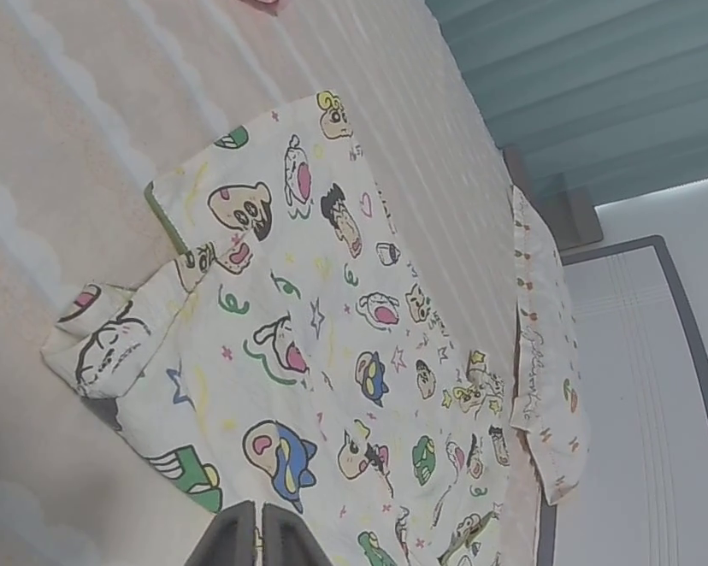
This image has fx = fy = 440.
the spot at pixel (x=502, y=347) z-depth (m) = 0.793
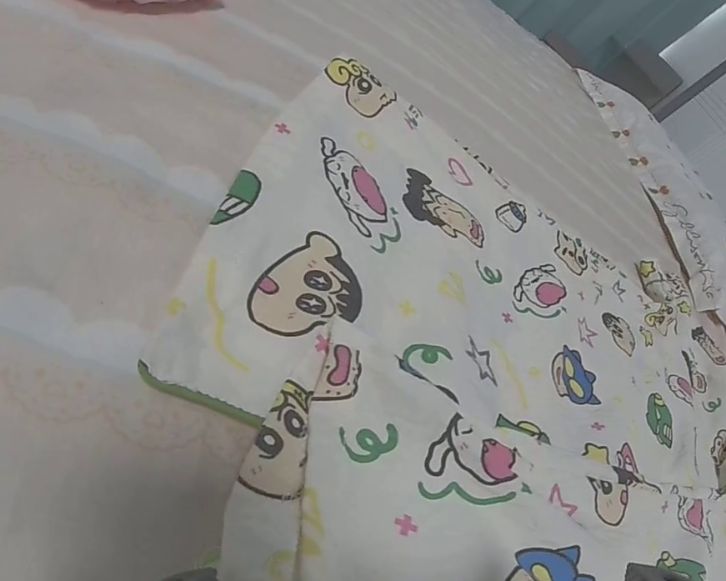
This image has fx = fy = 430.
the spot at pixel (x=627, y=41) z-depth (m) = 1.369
